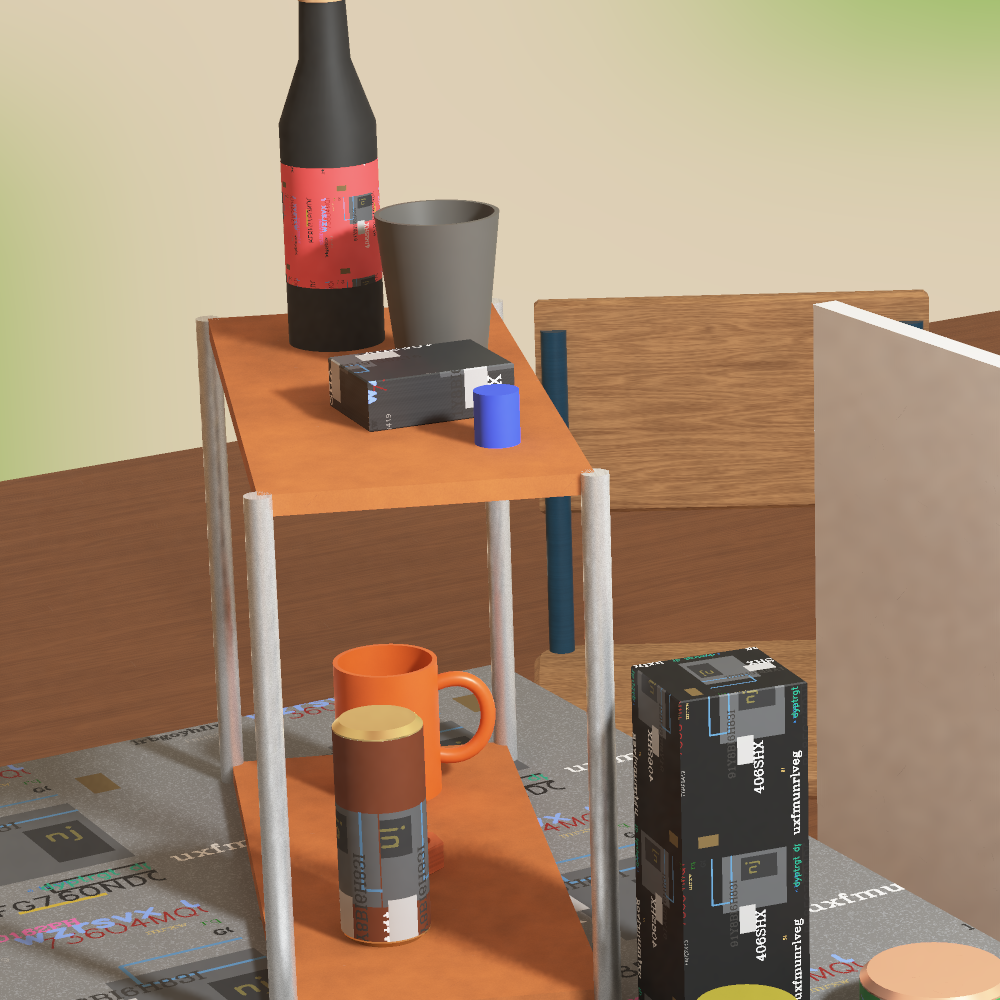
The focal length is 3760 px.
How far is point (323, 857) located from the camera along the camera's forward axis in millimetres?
2332

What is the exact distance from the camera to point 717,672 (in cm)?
205.5

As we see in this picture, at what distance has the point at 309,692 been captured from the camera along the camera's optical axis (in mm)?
5402

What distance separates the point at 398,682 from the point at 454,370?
30.9cm

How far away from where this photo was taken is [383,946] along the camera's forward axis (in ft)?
7.19

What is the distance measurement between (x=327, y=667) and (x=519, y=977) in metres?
3.37

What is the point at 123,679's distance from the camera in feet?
17.99

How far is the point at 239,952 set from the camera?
2.22 m

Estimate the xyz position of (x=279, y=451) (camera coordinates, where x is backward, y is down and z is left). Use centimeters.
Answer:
(-210.3, -2.7, 12.3)

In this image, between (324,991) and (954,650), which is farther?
(954,650)

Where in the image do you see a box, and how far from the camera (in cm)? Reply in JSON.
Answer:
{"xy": [414, 383], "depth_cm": 213.8}

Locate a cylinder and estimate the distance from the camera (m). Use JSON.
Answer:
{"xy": [496, 416], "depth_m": 2.089}

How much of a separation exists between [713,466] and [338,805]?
1.91 m

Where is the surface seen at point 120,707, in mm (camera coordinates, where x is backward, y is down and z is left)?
(-5365, 296, 542)

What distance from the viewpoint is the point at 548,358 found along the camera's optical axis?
4007 millimetres

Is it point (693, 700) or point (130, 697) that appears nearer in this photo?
point (693, 700)

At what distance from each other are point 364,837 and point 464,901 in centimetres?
11.2

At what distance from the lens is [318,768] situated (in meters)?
2.48
